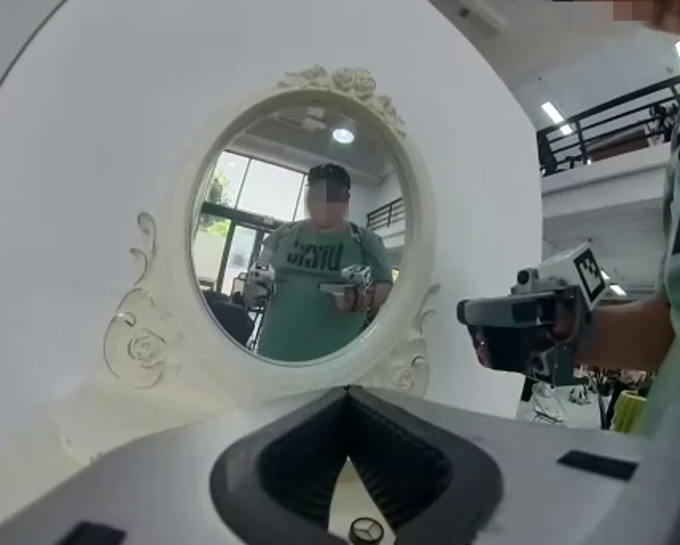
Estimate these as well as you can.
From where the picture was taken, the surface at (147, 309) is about 33.8 centimeters away.
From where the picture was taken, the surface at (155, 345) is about 33.9 centimeters away.
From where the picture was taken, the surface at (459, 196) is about 59.8 centimeters away.
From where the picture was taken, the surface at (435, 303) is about 53.4 centimeters away.
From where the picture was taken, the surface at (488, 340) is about 24.9 centimeters away.
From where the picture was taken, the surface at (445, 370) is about 58.8 centimeters away.
